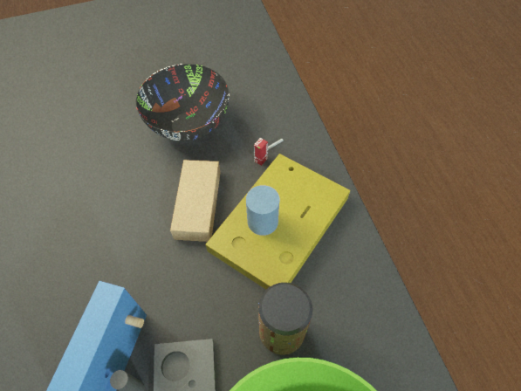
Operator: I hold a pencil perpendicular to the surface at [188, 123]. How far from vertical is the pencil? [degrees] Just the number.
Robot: 0
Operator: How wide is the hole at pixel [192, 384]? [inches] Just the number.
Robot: 0.4
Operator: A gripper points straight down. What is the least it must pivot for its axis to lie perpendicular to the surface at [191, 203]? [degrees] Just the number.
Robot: 0
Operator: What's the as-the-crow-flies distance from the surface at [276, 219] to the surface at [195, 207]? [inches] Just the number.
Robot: 5.4
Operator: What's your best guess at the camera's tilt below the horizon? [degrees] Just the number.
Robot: 58
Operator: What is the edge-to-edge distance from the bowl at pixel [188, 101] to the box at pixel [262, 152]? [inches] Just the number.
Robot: 3.0
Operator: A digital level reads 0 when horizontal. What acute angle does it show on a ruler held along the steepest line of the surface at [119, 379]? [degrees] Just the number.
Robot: 0
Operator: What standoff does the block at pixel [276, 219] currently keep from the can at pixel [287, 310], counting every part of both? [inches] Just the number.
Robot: 0.7
